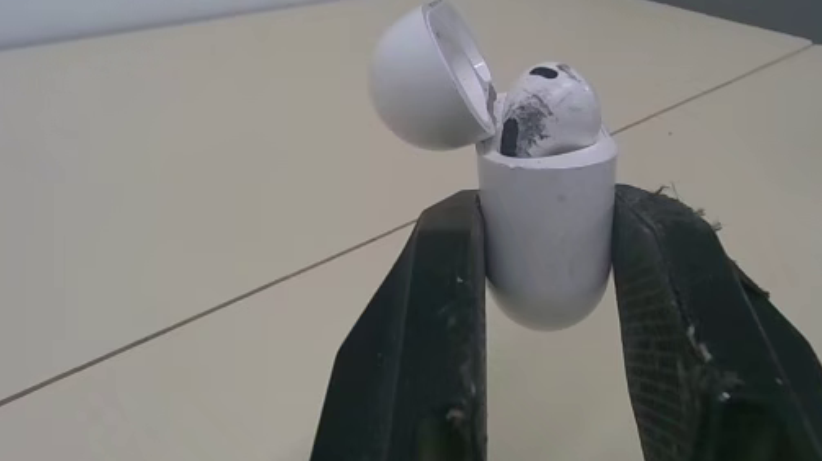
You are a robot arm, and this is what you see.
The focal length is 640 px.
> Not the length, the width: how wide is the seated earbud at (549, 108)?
13 mm
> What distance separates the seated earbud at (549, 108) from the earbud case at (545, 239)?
17 mm
